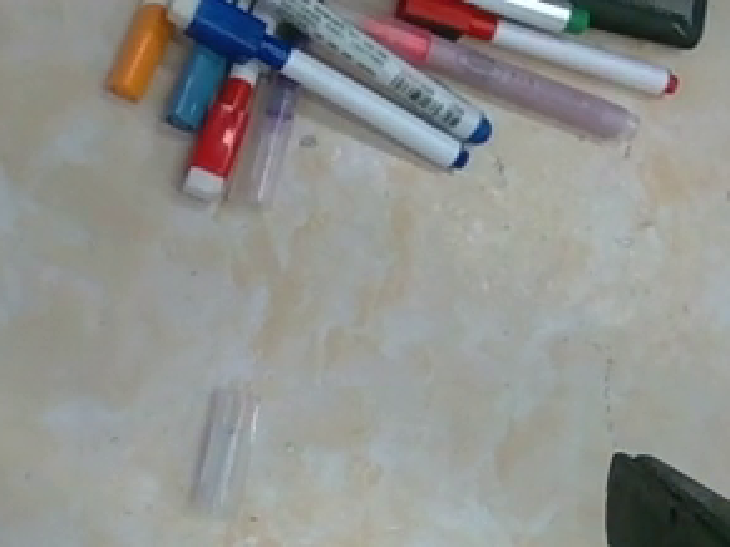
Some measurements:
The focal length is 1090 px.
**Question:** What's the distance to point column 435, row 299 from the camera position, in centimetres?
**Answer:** 37 cm.

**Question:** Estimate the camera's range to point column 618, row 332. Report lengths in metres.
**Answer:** 0.39 m.

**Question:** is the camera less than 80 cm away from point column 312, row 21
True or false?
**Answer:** True.

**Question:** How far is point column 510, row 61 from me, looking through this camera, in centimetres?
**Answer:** 39 cm.

